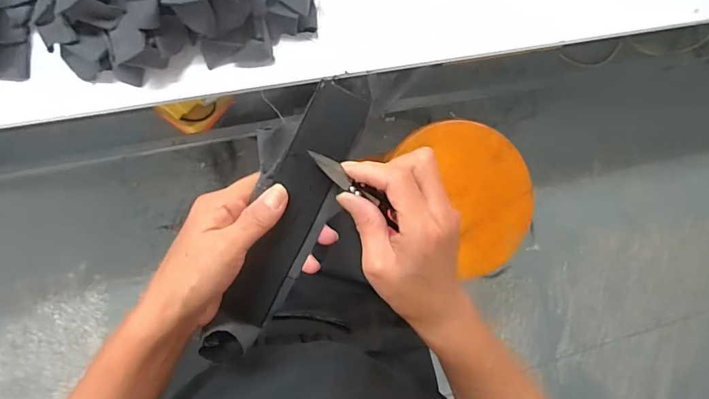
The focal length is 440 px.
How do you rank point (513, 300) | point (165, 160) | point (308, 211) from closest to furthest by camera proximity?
point (308, 211) < point (165, 160) < point (513, 300)

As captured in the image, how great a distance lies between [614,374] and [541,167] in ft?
2.413

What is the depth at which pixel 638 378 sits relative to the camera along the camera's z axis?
144.8 cm

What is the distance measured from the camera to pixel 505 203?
785 mm

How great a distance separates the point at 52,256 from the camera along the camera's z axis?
135.3cm

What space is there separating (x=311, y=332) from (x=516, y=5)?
0.581 m

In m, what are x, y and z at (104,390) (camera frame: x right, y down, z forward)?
(-0.153, 0.117, 0.267)

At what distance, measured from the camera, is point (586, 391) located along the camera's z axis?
1492 mm

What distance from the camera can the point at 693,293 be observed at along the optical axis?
4.939ft

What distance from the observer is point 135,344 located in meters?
0.265

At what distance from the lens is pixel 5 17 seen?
0.500 metres

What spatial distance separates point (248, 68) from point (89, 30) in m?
0.179

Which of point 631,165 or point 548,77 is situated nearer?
point 548,77

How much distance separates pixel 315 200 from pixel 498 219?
56.5 cm

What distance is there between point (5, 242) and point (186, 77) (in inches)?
45.48

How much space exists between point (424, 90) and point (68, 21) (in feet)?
3.769

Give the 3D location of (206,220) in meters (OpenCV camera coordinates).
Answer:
(-0.091, 0.013, 0.270)

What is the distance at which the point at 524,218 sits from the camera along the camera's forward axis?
0.797m

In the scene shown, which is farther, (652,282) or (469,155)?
(652,282)

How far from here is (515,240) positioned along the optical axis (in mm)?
790

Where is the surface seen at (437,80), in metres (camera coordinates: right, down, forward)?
(0.284, -0.405, 1.490)

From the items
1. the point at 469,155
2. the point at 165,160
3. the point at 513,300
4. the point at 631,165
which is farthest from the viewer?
the point at 631,165

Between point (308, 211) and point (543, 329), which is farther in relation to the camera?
point (543, 329)
